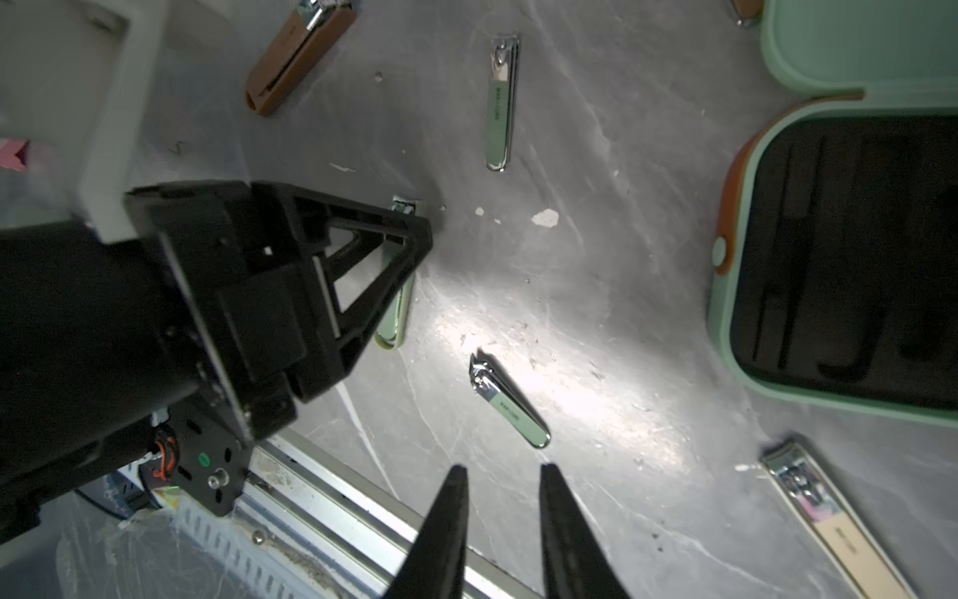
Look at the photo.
Is the slanted green clipper at (x=510, y=402) positioned to the left or right of the gripper in this frame? Right.
distance from camera to the black tray at (x=849, y=248) (centimeters)? Round it. 13 centimeters.
how do i move the hand so it points straight at the black tray at (x=849, y=248), left/right and up/down
In centimeters, please. Round it. Right by 14 centimeters and up by 4 centimeters.
gripper-frame offset to the cream clipper at (x=840, y=524) (centimeters)? Round it. Right by 16 centimeters, down by 7 centimeters and forward by 3 centimeters.
how much further forward from fingertips to the slanted green clipper at (x=510, y=402)
In centimeters, please. Round it. 8 centimeters.
